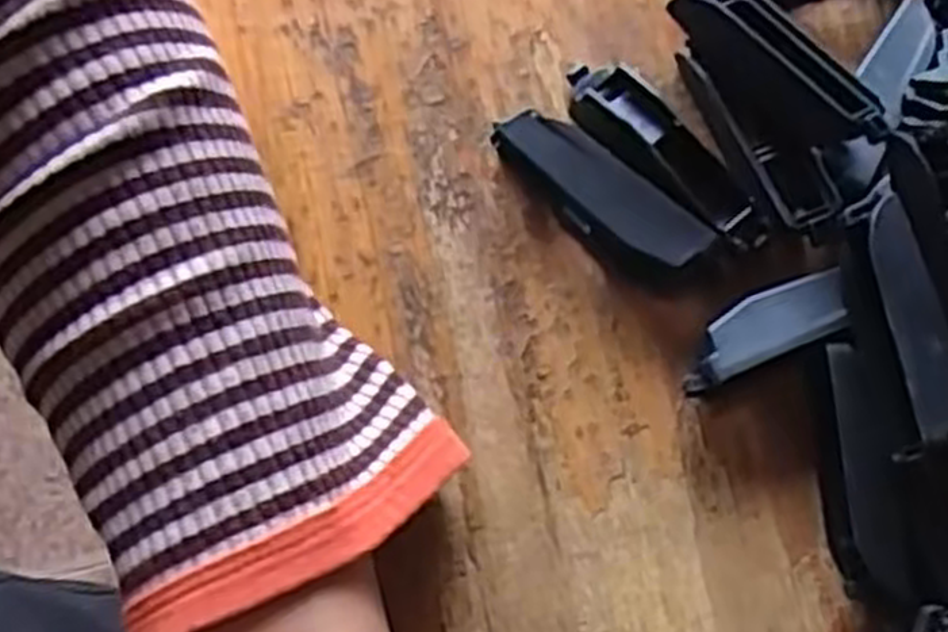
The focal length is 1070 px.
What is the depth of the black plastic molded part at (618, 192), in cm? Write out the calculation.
Edge pixels: (497, 122), (690, 265)
Physical size ≈ 6.8 cm
Size in the image = √((690 - 497)² + (265 - 122)²) = 240 px
Depth = focal length · physical size / size in the image = 1070 · 6.8 / 240 = 30.3 cm
